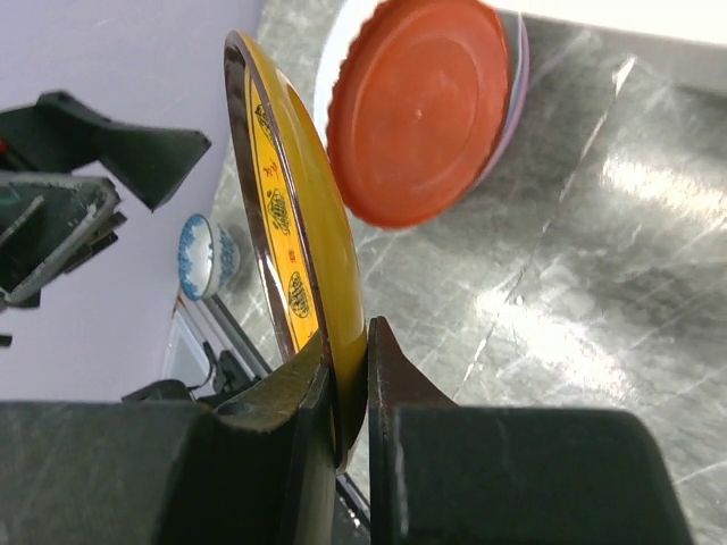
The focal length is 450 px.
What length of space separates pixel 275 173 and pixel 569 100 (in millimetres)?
220

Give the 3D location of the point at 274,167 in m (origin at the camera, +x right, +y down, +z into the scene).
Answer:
(-0.042, -0.044, 0.191)

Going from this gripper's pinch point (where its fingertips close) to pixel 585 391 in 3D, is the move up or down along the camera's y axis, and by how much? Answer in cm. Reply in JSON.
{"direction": "down", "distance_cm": 6.1}

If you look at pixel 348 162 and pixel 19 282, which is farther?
pixel 348 162

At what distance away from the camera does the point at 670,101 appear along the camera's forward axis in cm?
25.9

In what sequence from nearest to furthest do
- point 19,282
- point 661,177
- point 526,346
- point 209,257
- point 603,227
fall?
1. point 19,282
2. point 661,177
3. point 603,227
4. point 526,346
5. point 209,257

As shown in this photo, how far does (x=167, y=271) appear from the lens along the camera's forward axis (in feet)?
2.46

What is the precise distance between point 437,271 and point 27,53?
0.53 metres

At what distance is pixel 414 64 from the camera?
327 mm

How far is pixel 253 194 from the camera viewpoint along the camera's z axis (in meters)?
0.22

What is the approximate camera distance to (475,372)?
1.154ft

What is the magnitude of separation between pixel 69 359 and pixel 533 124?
2.520 feet

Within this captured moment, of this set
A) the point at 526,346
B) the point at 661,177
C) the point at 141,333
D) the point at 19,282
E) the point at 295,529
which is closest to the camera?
the point at 295,529

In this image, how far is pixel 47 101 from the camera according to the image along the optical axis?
0.953 feet

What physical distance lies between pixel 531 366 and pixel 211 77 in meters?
0.58

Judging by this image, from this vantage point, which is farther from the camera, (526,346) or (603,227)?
(526,346)

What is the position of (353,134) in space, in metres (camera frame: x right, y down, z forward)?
(-0.015, -0.114, 0.375)

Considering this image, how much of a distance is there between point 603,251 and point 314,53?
1.300ft

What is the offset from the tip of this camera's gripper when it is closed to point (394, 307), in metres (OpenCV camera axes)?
(0.026, 0.016, 0.266)

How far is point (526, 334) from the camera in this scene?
0.32 meters

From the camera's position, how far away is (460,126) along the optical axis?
0.970 ft

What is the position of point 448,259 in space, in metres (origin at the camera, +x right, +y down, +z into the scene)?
(0.063, -0.009, 0.373)

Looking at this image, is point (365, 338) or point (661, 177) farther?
point (661, 177)

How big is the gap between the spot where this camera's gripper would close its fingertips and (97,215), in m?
0.15

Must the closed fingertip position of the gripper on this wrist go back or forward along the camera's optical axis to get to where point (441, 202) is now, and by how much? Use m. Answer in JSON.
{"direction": "forward", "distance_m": 0.148}

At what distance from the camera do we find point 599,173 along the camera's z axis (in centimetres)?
28.7

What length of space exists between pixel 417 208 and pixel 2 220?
9.27 inches
